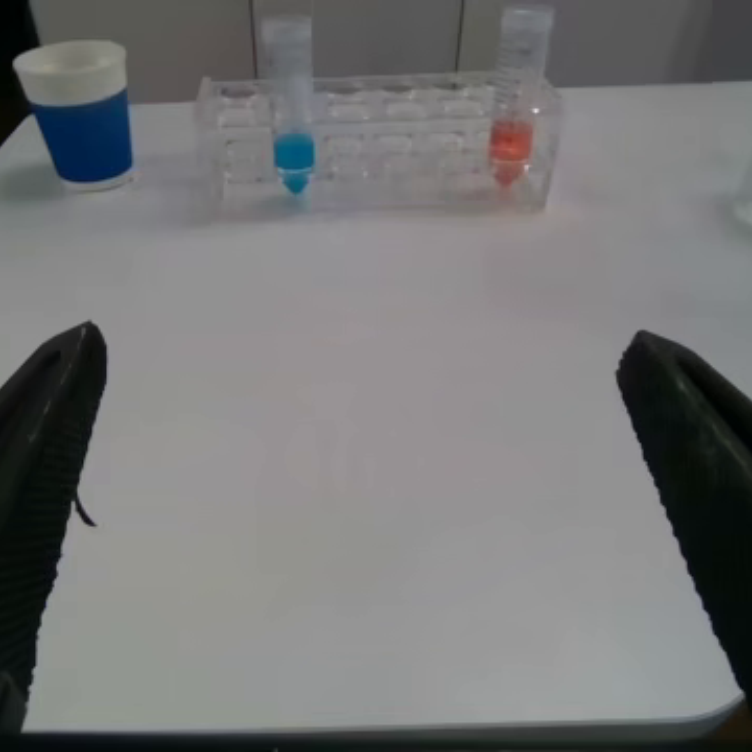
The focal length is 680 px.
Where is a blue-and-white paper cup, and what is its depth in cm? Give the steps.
Location: (72, 72)
Edges: (67, 43), (79, 189)
Size in the image = sqrt((79 - 67)**2 + (189 - 43)**2) = 146 px
Physical size ~ 10.6 cm
Depth = focal length * physical size / size in the image = 680 * 10.6 / 146 = 49.4 cm
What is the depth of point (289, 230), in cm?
45.8
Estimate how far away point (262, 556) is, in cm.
26.5
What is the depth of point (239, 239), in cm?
45.4
